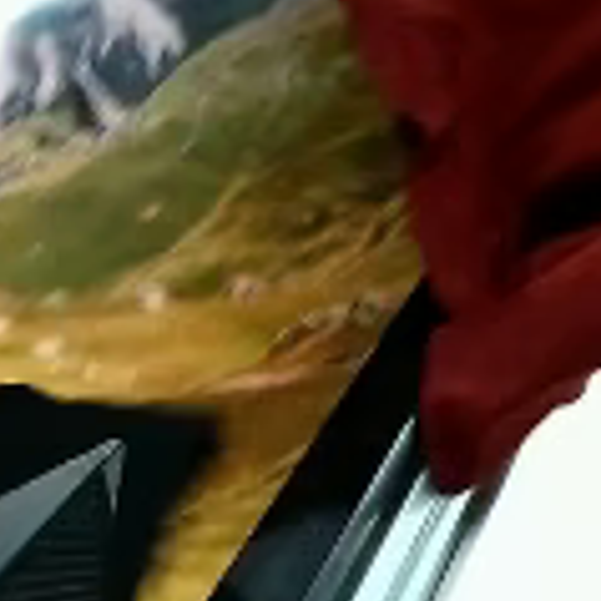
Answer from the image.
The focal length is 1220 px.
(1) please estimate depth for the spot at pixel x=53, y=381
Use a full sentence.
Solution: The spot at pixel x=53, y=381 appears at a camera distance of 56.7 centimeters.
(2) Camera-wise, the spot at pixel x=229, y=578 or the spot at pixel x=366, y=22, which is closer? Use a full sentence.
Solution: Of the spot at pixel x=229, y=578 and the spot at pixel x=366, y=22, the camera is closer to the spot at pixel x=229, y=578.
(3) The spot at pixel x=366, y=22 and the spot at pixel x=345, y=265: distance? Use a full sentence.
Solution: The segment joining the spot at pixel x=366, y=22 and the spot at pixel x=345, y=265 has a length of 20.2 centimeters.
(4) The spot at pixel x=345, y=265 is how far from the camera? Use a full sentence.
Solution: The photo places the spot at pixel x=345, y=265 at a depth of 71.8 centimeters.
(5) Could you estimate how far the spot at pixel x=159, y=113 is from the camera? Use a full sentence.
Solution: The spot at pixel x=159, y=113 is at a depth of 68.5 centimeters.
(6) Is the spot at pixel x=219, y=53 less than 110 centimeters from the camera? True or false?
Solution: True.
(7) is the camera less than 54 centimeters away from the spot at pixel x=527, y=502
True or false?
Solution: False.
